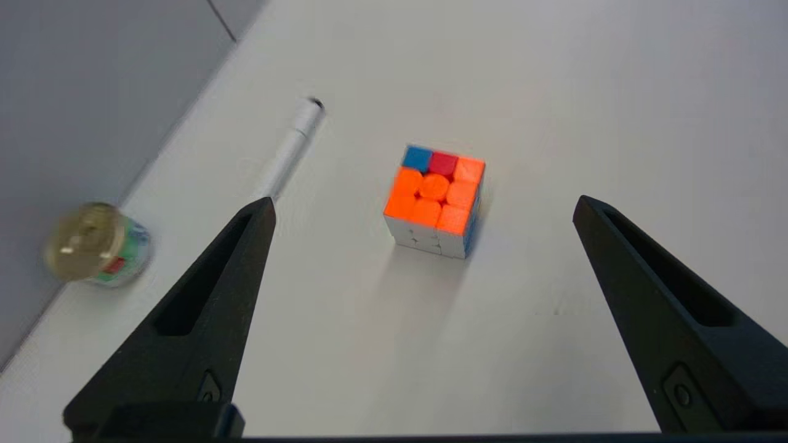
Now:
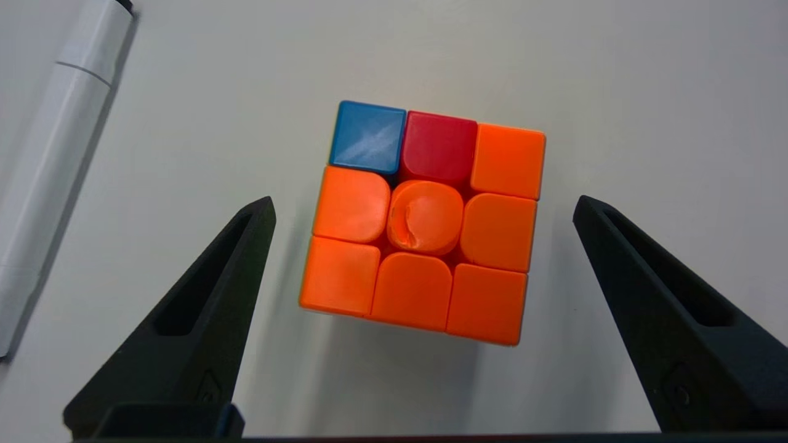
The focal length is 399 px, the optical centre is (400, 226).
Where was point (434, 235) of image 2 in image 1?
[436, 193]
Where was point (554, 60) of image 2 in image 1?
[518, 142]
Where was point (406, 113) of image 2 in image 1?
[432, 152]
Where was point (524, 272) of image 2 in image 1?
[469, 209]
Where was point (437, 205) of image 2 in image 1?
[438, 183]
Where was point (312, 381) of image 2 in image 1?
[378, 278]
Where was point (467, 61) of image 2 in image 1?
[474, 139]
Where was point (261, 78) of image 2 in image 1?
[375, 141]
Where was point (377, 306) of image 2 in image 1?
[412, 217]
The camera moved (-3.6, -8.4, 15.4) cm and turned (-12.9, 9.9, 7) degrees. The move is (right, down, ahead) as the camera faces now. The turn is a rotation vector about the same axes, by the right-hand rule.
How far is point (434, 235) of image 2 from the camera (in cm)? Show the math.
Match in image 1: (436, 193)
Lens distortion: small
Corrected for the turn = (436, 193) rotated by (12.9, -9.9, -7) degrees = (357, 99)
Parallax in y = 99 − 235 = -136 px
Pixels from centre = 99 − 226 = -127 px
Depth = (focal length × move down − pixels from centre × move ahead) / parallax = (399 × (-8.4) − (-127) × 15.4) / (-136) = (-3351.6 − (-1955.8)) / (-136) = -1395.8 / (-136) = 10.3 cm
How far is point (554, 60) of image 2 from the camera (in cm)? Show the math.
Match in image 1: (518, 142)
Lens distortion: small
Corrected for the turn = (518, 142) rotated by (12.9, -9.9, -7) degrees = (435, 36)
Parallax in x = 435 − 554 = -119 px
Pixels from centre = 435 − 400 = 35 px
Depth = (focal length × move right − pixels from centre × move ahead) / parallax = (399 × (-3.6) − 35 × 15.4) / (-119) = (-1436.4 − 539) / (-119) = -1975.4 / (-119) = 16.6 cm
